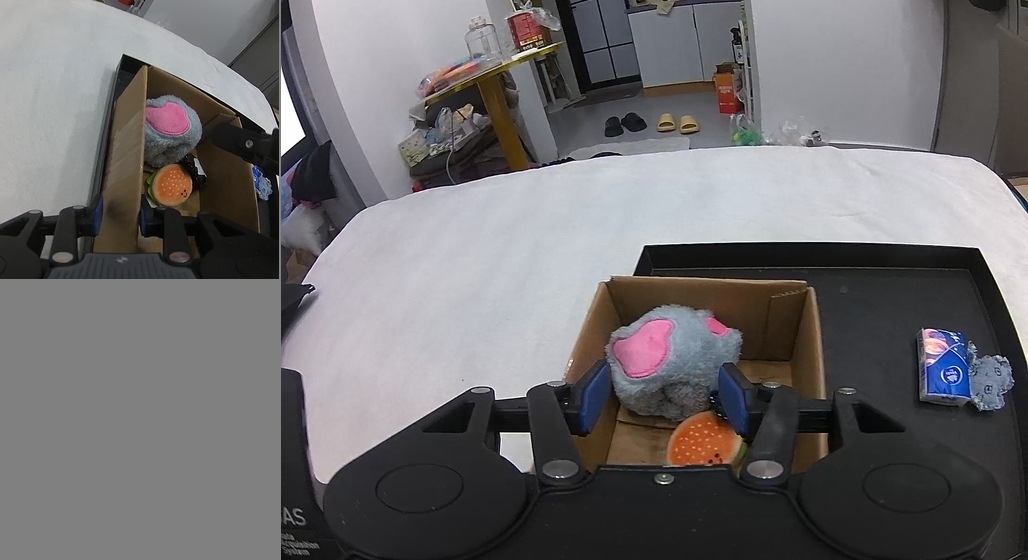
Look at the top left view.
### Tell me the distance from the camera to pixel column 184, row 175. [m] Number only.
0.232

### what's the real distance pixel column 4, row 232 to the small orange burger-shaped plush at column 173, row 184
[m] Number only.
0.185

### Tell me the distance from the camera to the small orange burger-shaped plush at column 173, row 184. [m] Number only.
0.222

